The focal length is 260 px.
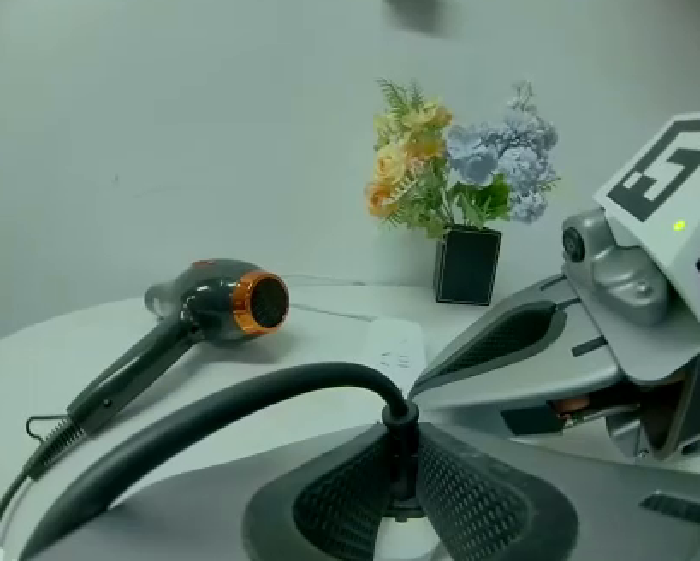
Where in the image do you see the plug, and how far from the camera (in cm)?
(399,442), 9.4 cm

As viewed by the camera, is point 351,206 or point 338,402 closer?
point 338,402

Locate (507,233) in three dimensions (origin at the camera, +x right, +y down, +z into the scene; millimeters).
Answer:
(322, -104, 469)

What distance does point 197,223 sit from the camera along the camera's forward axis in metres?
0.473

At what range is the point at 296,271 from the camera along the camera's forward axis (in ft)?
1.619

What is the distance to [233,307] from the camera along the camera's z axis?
0.228m

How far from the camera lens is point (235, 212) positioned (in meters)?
0.467

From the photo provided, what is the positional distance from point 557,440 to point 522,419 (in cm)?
12.5

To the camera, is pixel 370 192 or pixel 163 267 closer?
pixel 370 192

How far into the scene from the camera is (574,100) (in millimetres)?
379

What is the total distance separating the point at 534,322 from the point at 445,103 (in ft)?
1.513

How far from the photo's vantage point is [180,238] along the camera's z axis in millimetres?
481

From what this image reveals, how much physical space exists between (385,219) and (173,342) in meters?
0.240

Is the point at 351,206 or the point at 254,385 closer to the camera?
the point at 254,385

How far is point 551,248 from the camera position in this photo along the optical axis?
48.0cm

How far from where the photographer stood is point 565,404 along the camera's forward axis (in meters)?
0.070

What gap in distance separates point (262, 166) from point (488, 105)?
435 millimetres

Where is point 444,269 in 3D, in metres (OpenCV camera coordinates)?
(0.143, -0.019, 0.376)
